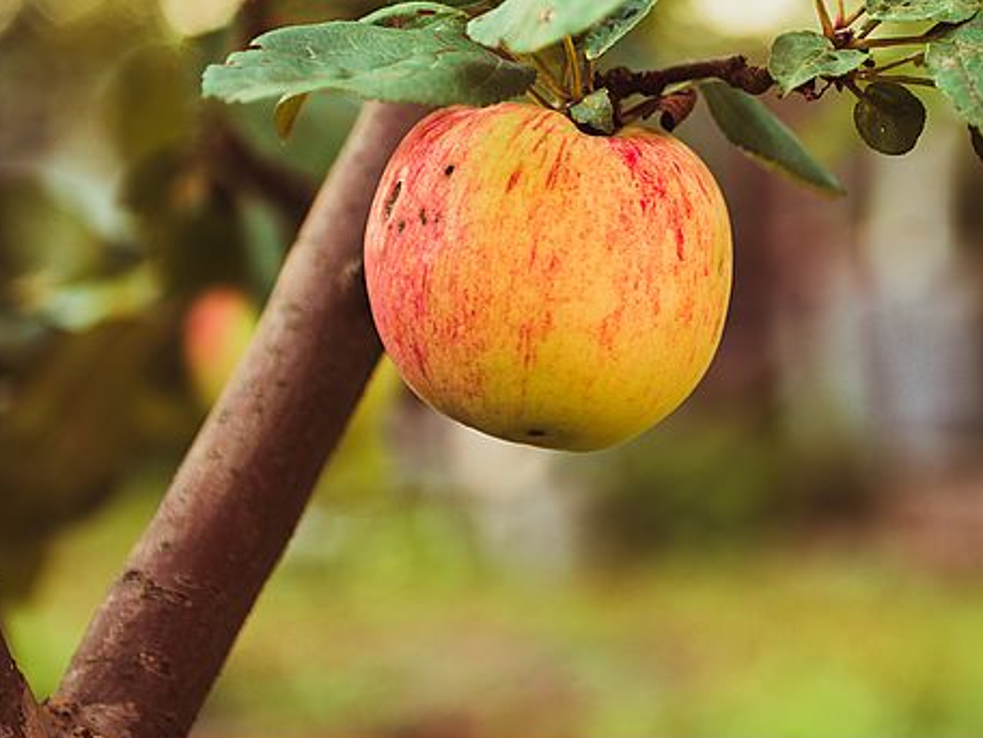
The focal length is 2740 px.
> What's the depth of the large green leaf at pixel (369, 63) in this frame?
541 millimeters
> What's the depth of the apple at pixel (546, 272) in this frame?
580 millimeters
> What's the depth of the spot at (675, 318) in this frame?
597 millimeters
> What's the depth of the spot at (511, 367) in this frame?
581 millimeters
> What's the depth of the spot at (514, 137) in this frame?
586 millimeters
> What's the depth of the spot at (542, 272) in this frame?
580 millimeters
